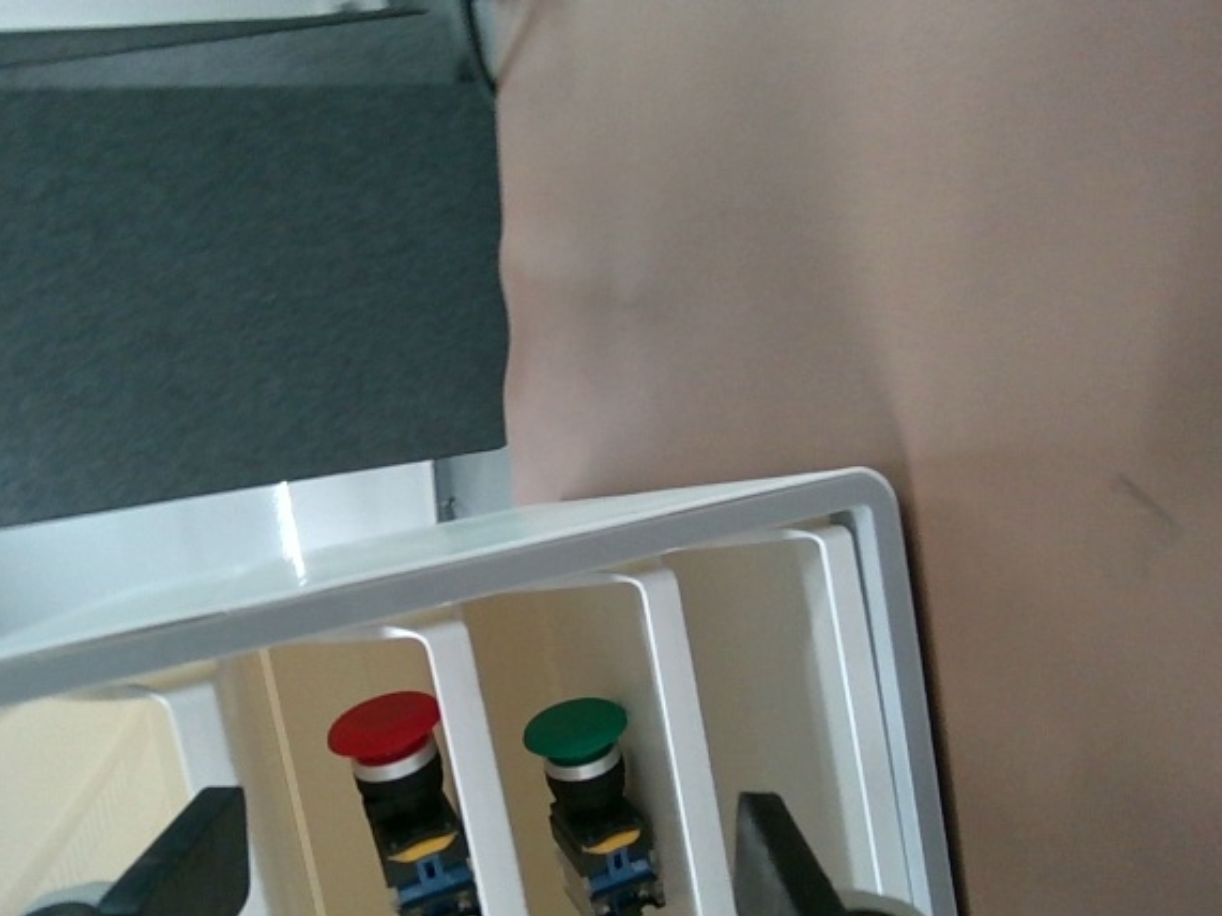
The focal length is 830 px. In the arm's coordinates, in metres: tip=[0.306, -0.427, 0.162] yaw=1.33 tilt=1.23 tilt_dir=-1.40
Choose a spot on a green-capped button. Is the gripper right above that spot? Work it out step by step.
Green-capped button: pixel (587, 805)
Where the gripper would land: (1094, 641)
Offset right in the picture ≈ -0.087 m
Offset up in the picture ≈ -0.099 m
Picture right, in the arm's axes = (cos(yaw), sin(yaw)) = (cos(1.33), sin(1.33)) = (0.238, 0.971)
Picture up, in the arm's axes = (-sin(yaw), cos(yaw)) = (-0.971, 0.238)
Move = offset right · picture right + offset up · picture up = -0.087 · (0.238, 0.971) + (-0.099) · (-0.971, 0.238) = (0.075, -0.108) m
Goal = tip + move = (0.306, -0.427) + (0.075, -0.108) = (0.381, -0.535) m
Length of the move = √(0.075² + (-0.108)²) = 0.131 m
Lined up (within 0.02 m)? 0.131 ≥ 0.02, so no
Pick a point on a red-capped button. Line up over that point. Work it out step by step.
Red-capped button: pixel (401, 805)
Where the gripper would land: (1094, 641)
Offset right in the picture ≈ -0.091 m
Offset up in the picture ≈ -0.076 m
Picture right, in the arm's axes = (cos(yaw), sin(yaw)) = (cos(1.33), sin(1.33)) = (0.238, 0.971)
Picture up, in the arm's axes = (-sin(yaw), cos(yaw)) = (-0.971, 0.238)
Move = offset right · picture right + offset up · picture up = -0.091 · (0.238, 0.971) + (-0.076) · (-0.971, 0.238) = (0.052, -0.106) m
Goal = tip + move = (0.306, -0.427) + (0.052, -0.106) = (0.358, -0.533) m
Length of the move = √(0.052² + (-0.106)²) = 0.118 m
Lined up before the move (within 0.02 m)? 0.118 ≥ 0.02, so no
